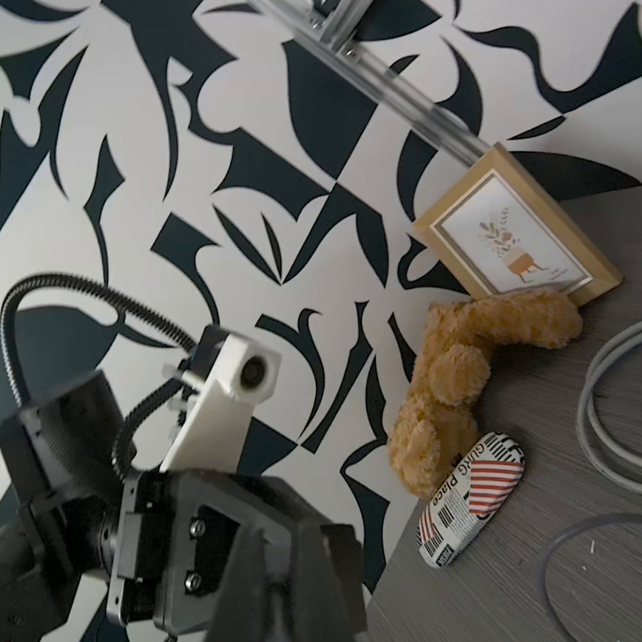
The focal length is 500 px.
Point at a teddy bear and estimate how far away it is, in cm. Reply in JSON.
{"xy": [523, 316], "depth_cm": 55.7}
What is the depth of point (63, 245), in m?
0.63
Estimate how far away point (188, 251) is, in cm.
66.3
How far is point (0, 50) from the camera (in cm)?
61.8
